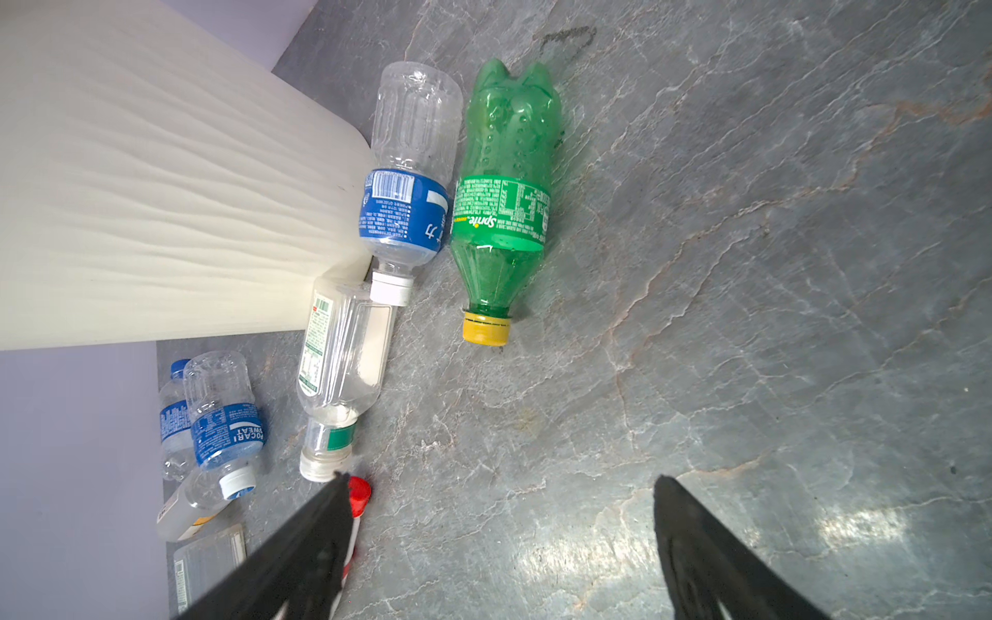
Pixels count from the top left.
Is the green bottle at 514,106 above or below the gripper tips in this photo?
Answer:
above
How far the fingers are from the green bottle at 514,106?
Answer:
0.189 m
